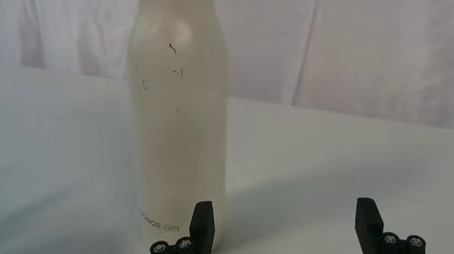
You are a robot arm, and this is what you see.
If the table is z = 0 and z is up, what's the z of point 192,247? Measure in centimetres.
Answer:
It's 12.1 centimeters up.
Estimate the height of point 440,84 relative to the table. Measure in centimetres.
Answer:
Its height is 4.8 centimeters.
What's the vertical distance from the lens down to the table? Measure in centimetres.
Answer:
It's 22.5 centimeters up.
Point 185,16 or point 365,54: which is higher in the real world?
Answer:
It's point 185,16.
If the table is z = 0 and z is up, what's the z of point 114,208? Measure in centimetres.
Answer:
It's 0.0 centimeters up.
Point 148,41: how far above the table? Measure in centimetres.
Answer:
Its height is 17.1 centimeters.
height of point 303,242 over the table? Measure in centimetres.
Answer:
Its height is 0.0 centimeters.
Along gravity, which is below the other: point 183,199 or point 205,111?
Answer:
Point 183,199 is lower.
